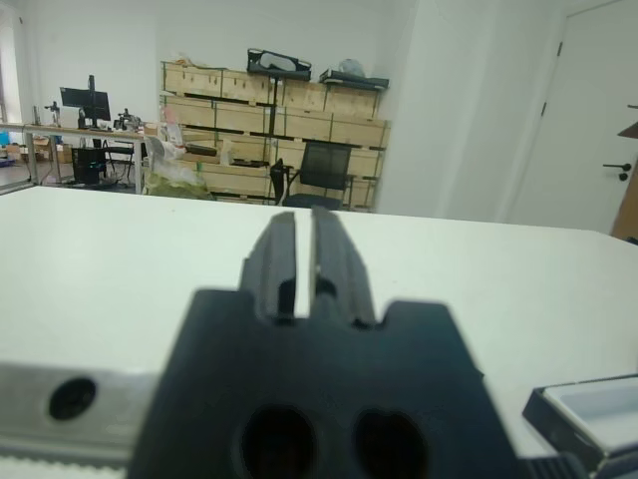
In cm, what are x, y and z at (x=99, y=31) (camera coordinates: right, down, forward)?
(-229.2, -234.4, 320.5)

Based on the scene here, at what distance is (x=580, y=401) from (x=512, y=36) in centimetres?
298.2

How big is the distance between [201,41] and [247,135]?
3.114 feet

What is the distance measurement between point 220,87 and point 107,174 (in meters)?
1.910

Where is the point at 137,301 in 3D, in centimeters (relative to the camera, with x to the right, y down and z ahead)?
(-14.8, 5.4, 26.0)

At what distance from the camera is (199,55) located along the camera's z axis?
9.292ft

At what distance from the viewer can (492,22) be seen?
222.2 cm

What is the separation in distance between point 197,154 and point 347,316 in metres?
3.152

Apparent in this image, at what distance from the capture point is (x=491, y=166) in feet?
8.072

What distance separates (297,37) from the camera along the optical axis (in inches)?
112.03

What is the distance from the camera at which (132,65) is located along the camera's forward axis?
329.4 cm

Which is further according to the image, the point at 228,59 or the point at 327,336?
the point at 228,59

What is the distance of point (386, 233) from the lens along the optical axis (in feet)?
1.868

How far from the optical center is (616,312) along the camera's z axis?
34.1 centimetres

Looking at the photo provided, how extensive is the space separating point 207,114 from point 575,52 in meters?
2.956

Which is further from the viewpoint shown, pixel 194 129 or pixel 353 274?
pixel 194 129

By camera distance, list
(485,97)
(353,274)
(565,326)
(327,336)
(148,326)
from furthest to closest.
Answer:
1. (485,97)
2. (565,326)
3. (148,326)
4. (353,274)
5. (327,336)

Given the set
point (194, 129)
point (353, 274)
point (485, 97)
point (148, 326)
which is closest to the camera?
point (353, 274)

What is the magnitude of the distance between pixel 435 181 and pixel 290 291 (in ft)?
9.535

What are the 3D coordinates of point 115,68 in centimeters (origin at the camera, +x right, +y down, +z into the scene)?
(-215.8, -197.2, 331.3)

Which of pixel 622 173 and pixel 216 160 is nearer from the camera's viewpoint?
pixel 622 173

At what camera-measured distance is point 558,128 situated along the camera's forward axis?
2.072 metres

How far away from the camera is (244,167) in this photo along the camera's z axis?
9.776ft
